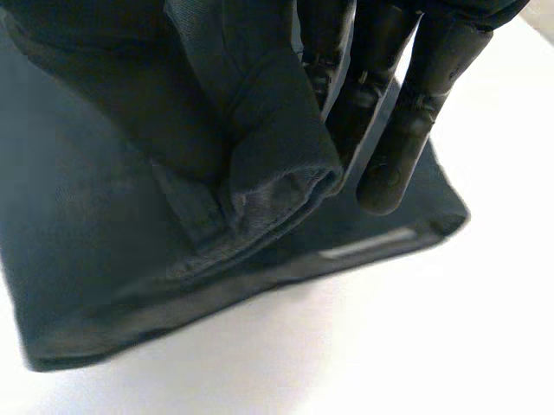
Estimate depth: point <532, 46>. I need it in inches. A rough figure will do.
19 in
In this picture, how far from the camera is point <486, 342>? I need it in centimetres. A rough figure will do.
21 cm
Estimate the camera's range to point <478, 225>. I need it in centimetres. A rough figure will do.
26 cm
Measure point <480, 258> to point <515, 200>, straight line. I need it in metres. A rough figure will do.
0.09 m
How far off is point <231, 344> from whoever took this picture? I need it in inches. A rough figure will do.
7 in
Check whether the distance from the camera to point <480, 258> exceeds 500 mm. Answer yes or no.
no
